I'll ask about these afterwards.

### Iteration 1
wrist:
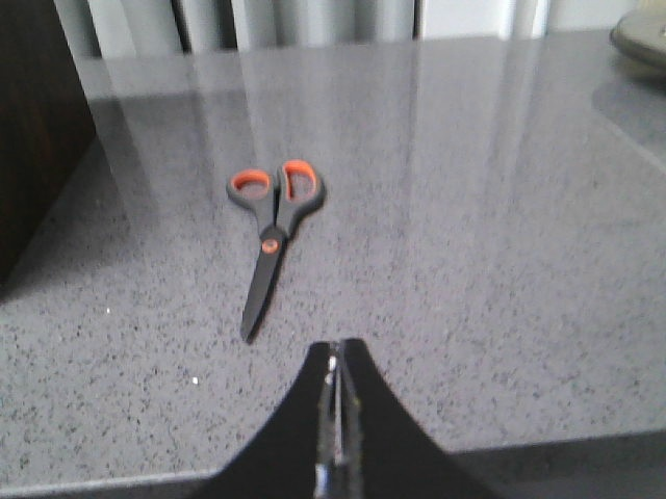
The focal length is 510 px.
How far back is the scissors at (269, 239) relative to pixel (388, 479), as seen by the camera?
293 mm
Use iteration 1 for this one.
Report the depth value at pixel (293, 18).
730 mm
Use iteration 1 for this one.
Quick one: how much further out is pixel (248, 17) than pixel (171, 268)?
356 mm

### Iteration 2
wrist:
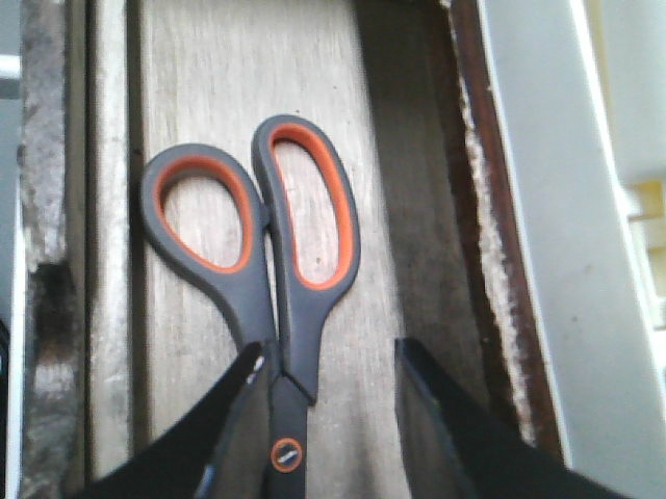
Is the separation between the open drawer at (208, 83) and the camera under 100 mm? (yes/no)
no
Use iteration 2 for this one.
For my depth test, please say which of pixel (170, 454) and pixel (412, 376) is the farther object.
pixel (412, 376)
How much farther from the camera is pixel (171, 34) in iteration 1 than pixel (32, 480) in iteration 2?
617 mm
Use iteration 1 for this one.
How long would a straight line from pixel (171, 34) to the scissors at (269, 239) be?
493 mm
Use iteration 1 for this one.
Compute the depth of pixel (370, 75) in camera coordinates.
636 mm
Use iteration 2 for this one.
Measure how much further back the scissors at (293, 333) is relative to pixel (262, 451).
72 mm
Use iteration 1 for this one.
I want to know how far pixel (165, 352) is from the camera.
289 mm
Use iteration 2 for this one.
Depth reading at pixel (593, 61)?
109 mm
